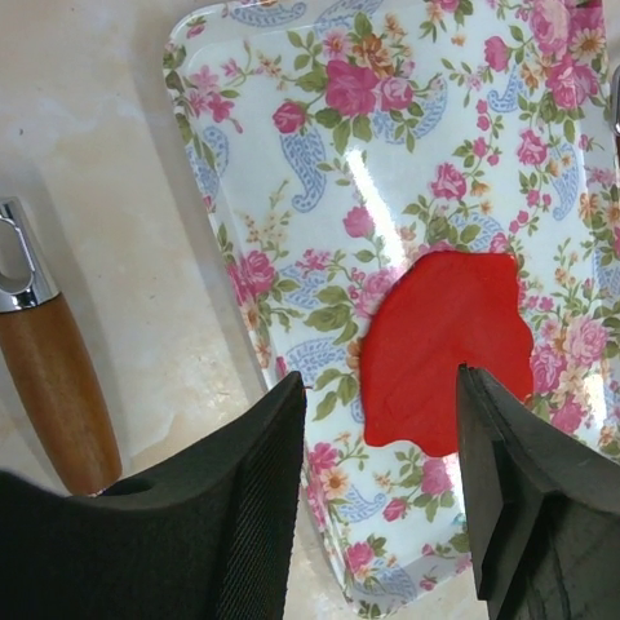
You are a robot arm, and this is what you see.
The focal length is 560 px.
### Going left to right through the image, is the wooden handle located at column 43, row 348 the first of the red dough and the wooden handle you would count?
Yes

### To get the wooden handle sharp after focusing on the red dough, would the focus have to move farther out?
No

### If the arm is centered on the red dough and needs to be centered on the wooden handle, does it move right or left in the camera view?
Left

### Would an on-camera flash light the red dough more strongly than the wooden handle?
No

